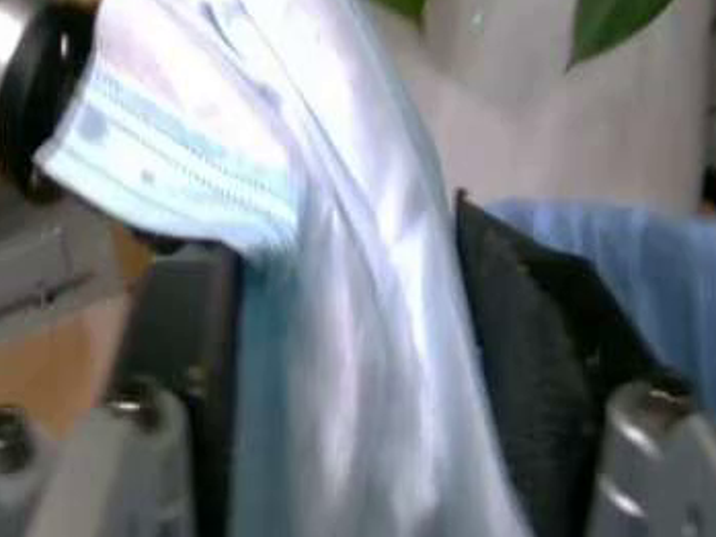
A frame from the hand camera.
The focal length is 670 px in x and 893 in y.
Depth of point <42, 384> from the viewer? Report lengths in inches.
40.5 inches

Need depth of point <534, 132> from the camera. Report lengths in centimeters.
62.8 centimeters

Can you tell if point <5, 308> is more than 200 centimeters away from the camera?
no

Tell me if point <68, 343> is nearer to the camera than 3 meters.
yes

